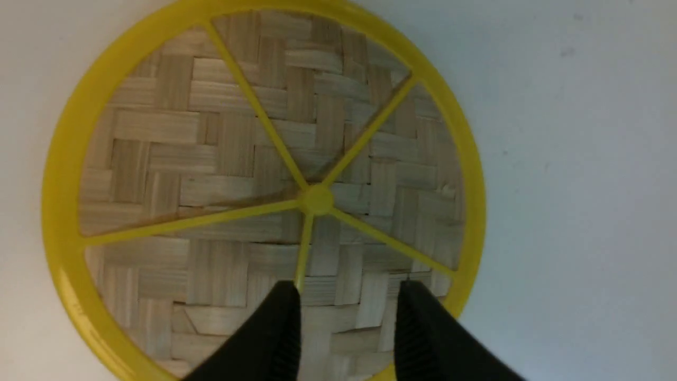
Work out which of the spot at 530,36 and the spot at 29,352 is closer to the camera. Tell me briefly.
The spot at 29,352, I think.
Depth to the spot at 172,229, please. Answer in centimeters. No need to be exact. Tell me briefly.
Roughly 21 cm from the viewpoint.
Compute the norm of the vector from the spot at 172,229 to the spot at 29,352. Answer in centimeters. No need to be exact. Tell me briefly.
Roughly 8 cm in a straight line.
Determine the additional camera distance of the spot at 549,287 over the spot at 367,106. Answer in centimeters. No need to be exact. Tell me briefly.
5 cm, approximately.
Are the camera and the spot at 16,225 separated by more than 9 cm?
yep
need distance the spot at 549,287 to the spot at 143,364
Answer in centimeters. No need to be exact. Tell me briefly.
Just about 22 cm.
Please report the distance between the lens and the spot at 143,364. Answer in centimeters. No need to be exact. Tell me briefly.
Around 20 cm.
